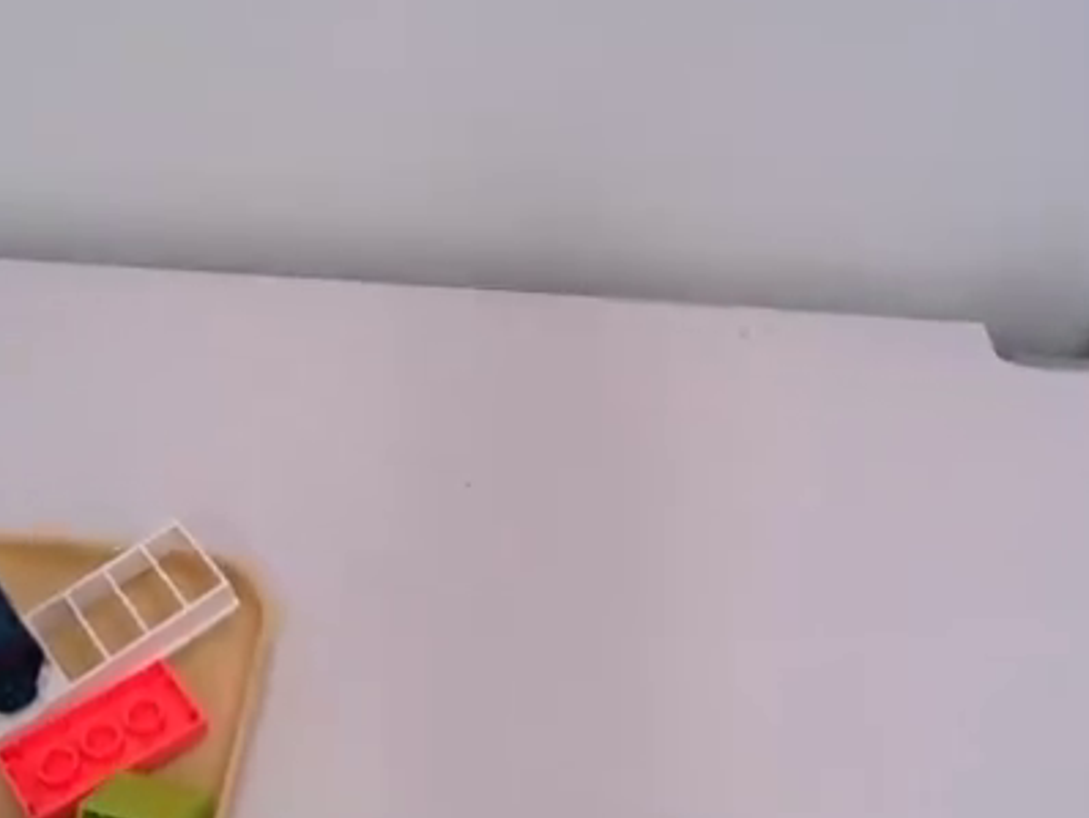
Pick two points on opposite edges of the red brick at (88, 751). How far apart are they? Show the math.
Actual span: about 6.3 cm
Edges: (15, 792), (190, 696)
Apparent span = sqrt((190 - 15)^2 + (792 - 696)^2) = 200 px
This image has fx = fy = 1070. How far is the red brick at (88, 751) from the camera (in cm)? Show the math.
Depth = focal length * actual span / apparent span = 1070 * 6.3 / 200 = 33.7 cm
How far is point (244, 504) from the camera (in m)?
0.44
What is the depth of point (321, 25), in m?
0.47
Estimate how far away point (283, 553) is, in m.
0.43
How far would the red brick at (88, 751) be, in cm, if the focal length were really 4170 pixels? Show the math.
Depth = focal length * actual span / apparent span = 4170 * 6.3 / 200 = 131.4 cm
